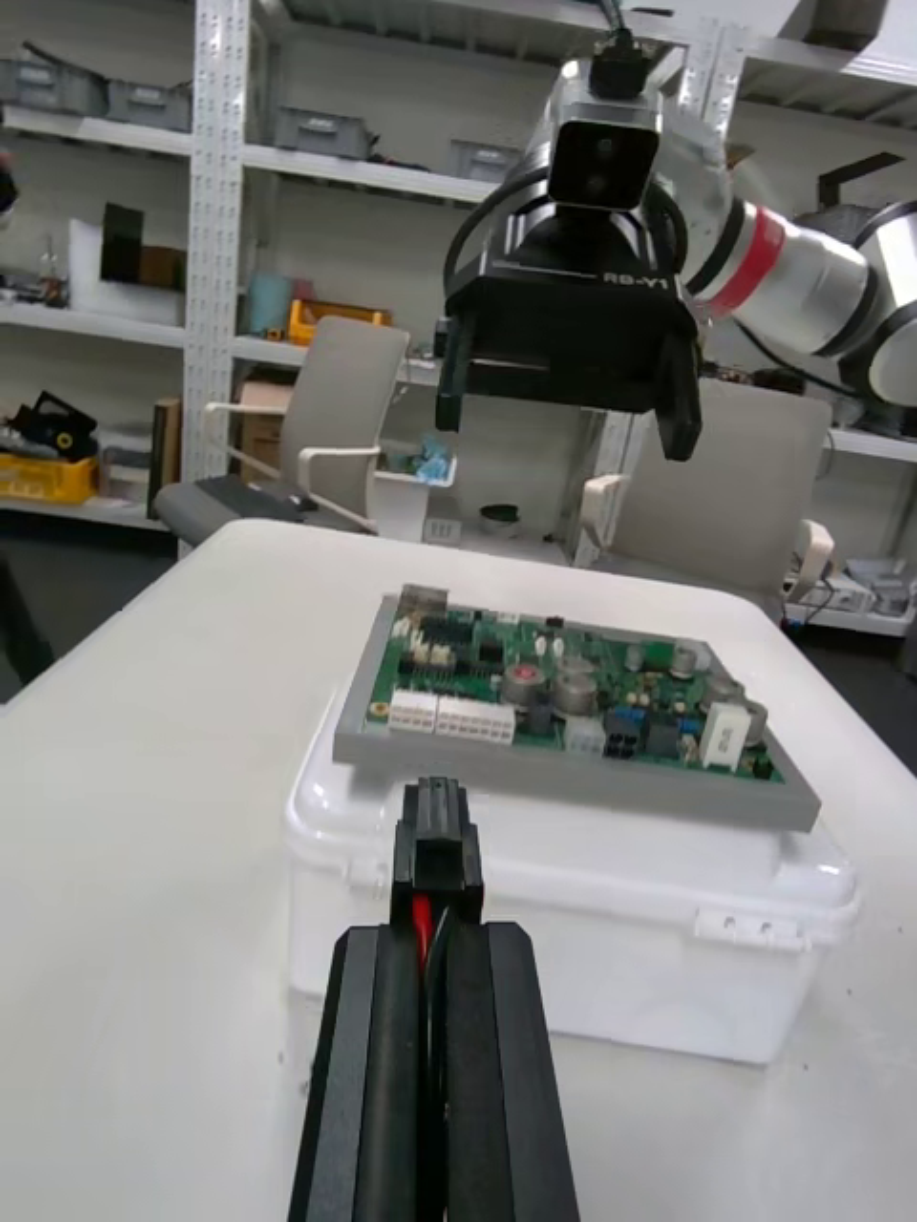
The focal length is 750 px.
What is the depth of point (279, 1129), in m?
0.291
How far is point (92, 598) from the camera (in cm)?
243.5
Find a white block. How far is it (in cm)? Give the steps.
Location: (725, 736)
Edges: (717, 764), (733, 705)
Size in the image = √((733 - 717)² + (764 - 705)²) = 61 px
True size ≈ 2.5 cm
Distance from the camera = focal length · true size / size in the image = 750 · 2.5 / 61 = 30.7 cm
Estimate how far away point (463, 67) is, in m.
2.655
